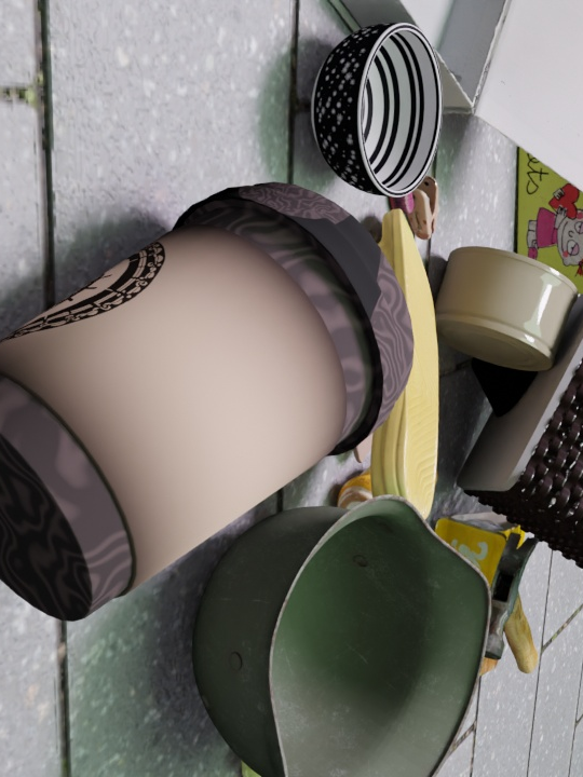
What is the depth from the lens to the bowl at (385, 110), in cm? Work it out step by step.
Edge pixels: (380, 23), (381, 196)
Real size across the view ≈ 12.6 cm
Apparent size = √((381 − 380)² + (196 − 23)²) = 173 px
Focal length ≈ 990 px
Depth = focal length × real size ÷ apparent size = 990 × 12.6 ÷ 173 = 72.1 cm
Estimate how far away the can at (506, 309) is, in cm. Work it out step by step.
Edge pixels: (440, 286), (562, 327)
Real size across the view ≈ 12.2 cm
Apparent size = √((562 − 440)² + (327 − 286)²) = 129 px
Depth = focal length × real size ÷ apparent size = 990 × 12.2 ÷ 129 = 93.6 cm
